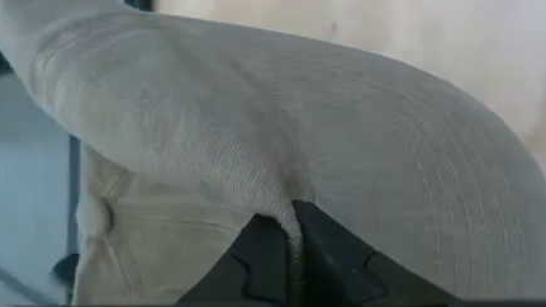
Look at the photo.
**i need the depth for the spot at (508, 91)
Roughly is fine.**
0.25 meters.

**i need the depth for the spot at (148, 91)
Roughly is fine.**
0.11 meters.

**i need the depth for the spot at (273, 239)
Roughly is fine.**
0.08 meters.

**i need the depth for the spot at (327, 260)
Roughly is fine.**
0.07 meters.

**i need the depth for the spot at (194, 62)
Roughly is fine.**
0.12 meters.

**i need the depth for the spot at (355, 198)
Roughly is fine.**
0.12 meters.

